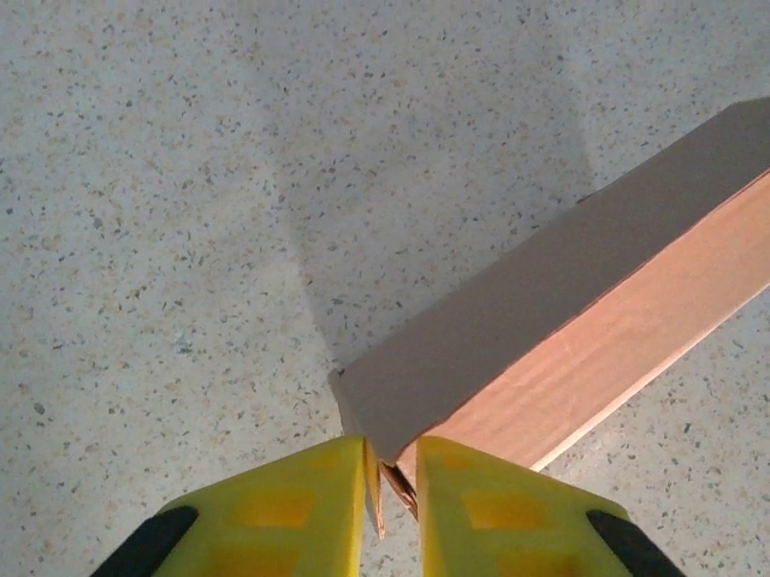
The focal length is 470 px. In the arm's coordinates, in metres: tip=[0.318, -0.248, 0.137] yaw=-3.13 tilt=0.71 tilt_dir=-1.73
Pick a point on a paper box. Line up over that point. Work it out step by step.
Paper box: pixel (578, 325)
Going straight down, the gripper lands at: (353, 424)
Error right in the picture ≈ 0.049 m
Error up in the picture ≈ 0.030 m
Picture right, in the arm's axes = (cos(yaw), sin(yaw)) = (cos(-3.13), sin(-3.13)) = (-1.000, -0.012)
Picture up, in the arm's axes = (-sin(yaw), cos(yaw)) = (0.012, -1.000)
Move = error right * picture right + error up * picture up = 0.049 * (-1.000, -0.012) + 0.030 * (0.012, -1.000) = (-0.049, -0.031) m
Goal = tip + move = (0.318, -0.248) + (-0.049, -0.031) = (0.269, -0.279) m
Length of the move = sqrt((-0.049)^2 + (-0.031)^2) = 0.058 m
Lined up before moving (within 0.02 m)? 0.058 >= 0.02, so no
